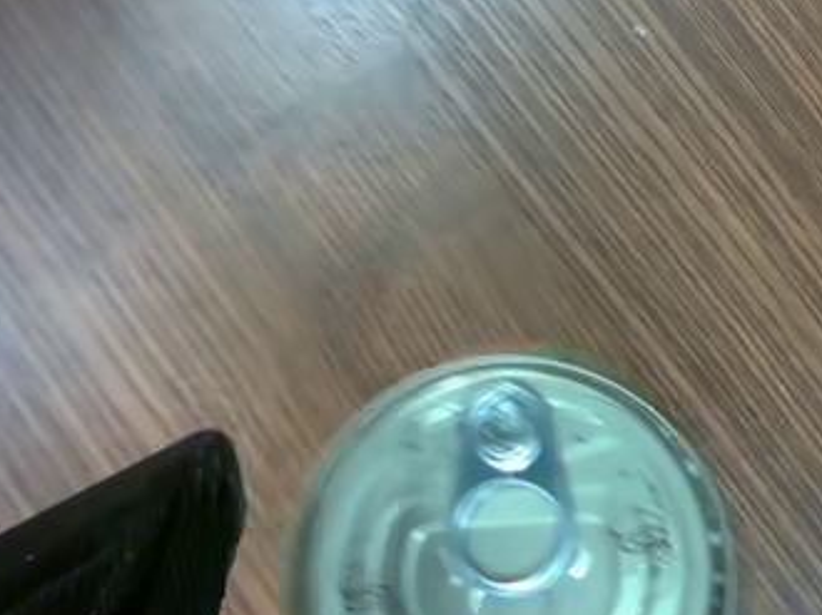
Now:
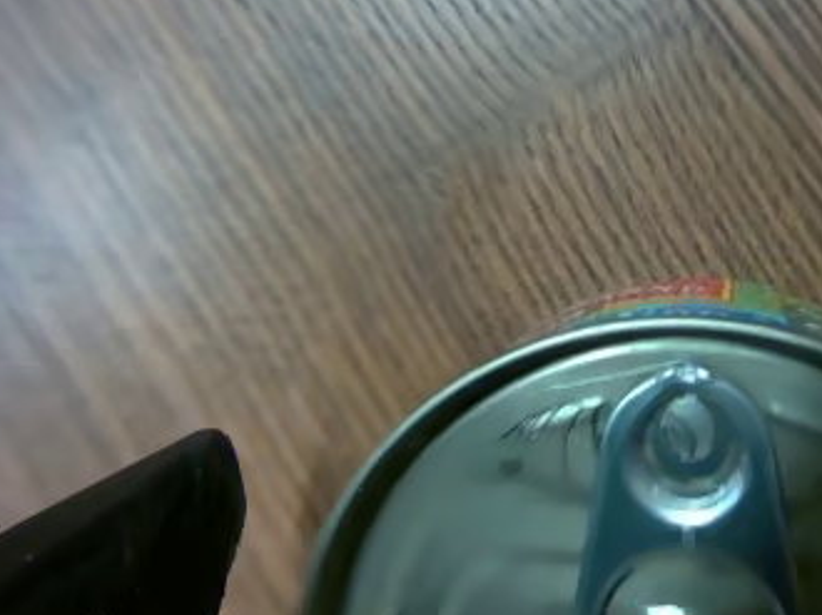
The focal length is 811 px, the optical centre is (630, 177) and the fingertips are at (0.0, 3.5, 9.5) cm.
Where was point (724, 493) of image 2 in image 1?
[525, 450]
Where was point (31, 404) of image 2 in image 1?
[42, 466]
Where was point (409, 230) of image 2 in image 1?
[326, 324]
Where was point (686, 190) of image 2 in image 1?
[500, 292]
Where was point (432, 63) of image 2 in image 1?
[340, 219]
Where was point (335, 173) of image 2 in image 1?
[274, 290]
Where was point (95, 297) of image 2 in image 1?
[100, 386]
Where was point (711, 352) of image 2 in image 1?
[517, 375]
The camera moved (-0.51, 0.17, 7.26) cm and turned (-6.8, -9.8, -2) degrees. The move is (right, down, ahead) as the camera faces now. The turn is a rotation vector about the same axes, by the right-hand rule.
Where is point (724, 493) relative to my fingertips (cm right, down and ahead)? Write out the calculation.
Same point in image 1: (525, 450)
Lens distortion: small
Corrected for the turn = (525, 450) rotated by (6.8, 9.8, 2) degrees = (658, 343)
Parallax in y = 343 - 493 = -150 px
Pixels from centre = 343 - 177 = 166 px
Depth = (focal length * move down - pixels from centre * move ahead) / parallax = (811 * 0.17 - 166 * 7.26) / (-150) = (137.87 - 1205.16) / (-150) = -1067.29 / (-150) = 7.1 cm
Right of the camera = (x - centre x) * depth / focal length = (724 - 630) * 7.1 / 811 = 0.8 cm
Down from the camera = (y - centre y) * depth / focal length = (493 - 177) * 7.1 / 811 = 2.8 cm
From the fingertips = (right, down, depth) - fingertips = (0.8, 2.8, 7.1) - (0.0, 3.5, 9.5) = (0.8, -0.7, -2.4) cm
Between the fingers? maybe
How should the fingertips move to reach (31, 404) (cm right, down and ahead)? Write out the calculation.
Same point in image 1: (42, 466)
Lens distortion: small
Corrected for the turn = (42, 466) rotated by (6.8, 9.8, 2) degrees = (239, 323)
Parallax in x = 239 - 31 = 208 px
Pixels from centre = 239 - 630 = -391 px
Depth = (focal length * move right - pixels from centre * move ahead) / parallax = (811 * (-0.51) - (-391) * 7.26) / 208 = (-413.61 - (-2838.66)) / 208 = 2425.05 / 208 = 11.7 cm
Right of the camera ≈ -8.8 cm
Down from the camera ≈ 3.3 cm
From the fingertips = (right, down, depth) - fingertips = (-8.8, 3.3, 11.7) - (0.0, 3.5, 9.5) = (-8.8, -0.2, 2.2) cm
Between the fingers? no
